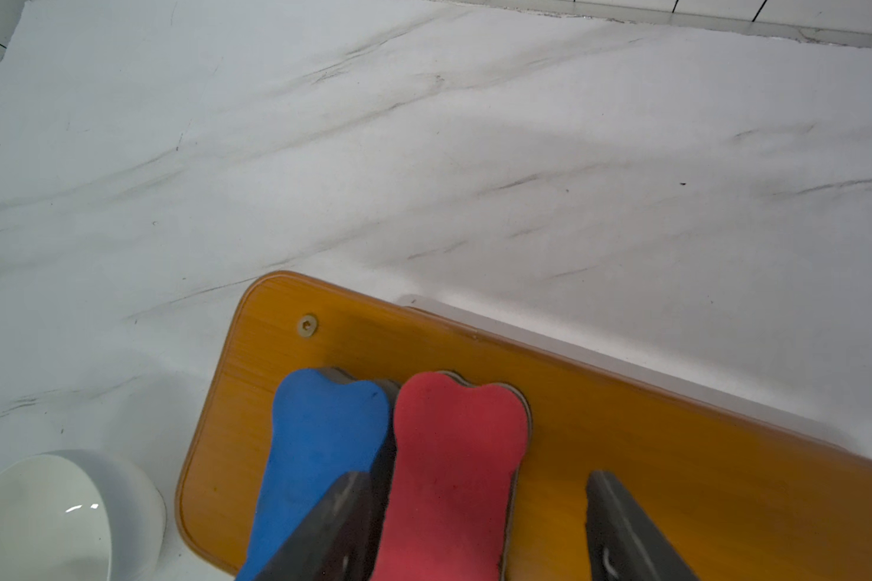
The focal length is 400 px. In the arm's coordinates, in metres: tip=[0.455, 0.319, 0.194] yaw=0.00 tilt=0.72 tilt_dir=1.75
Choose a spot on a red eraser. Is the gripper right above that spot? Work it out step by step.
Red eraser: pixel (422, 568)
Going straight down, the gripper lands at: (485, 481)
Offset right in the picture ~ -0.016 m
Offset up in the picture ~ -0.020 m
Picture right, in the arm's axes = (cos(yaw), sin(yaw)) = (cos(0.00), sin(0.00)) = (1.000, 0.000)
Picture up, in the arm's axes = (-sin(yaw), cos(yaw)) = (0.000, 1.000)
Move = offset right * picture right + offset up * picture up = -0.016 * (1.000, 0.000) + (-0.020) * (0.000, 1.000) = (-0.016, -0.020) m
Target = tip + move = (0.455, 0.319) + (-0.016, -0.020) = (0.439, 0.299) m
Distance to move = sqrt((-0.016)**2 + (-0.020)**2) = 0.026 m
Lined up (within 0.02 m)? 0.026 >= 0.02, so no
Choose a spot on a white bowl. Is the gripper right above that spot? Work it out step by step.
White bowl: pixel (48, 556)
Going straight down, the gripper lands at: (485, 481)
Offset right in the picture ~ -0.326 m
Offset up in the picture ~ -0.093 m
Picture right, in the arm's axes = (cos(yaw), sin(yaw)) = (cos(0.00), sin(0.00)) = (1.000, 0.000)
Picture up, in the arm's axes = (-sin(yaw), cos(yaw)) = (0.000, 1.000)
Move = offset right * picture right + offset up * picture up = -0.326 * (1.000, 0.000) + (-0.093) * (0.000, 1.000) = (-0.326, -0.093) m
Target = tip + move = (0.455, 0.319) + (-0.326, -0.093) = (0.129, 0.226) m
Distance to move = sqrt((-0.326)**2 + (-0.093)**2) = 0.339 m
Lined up (within 0.02 m)? 0.339 >= 0.02, so no
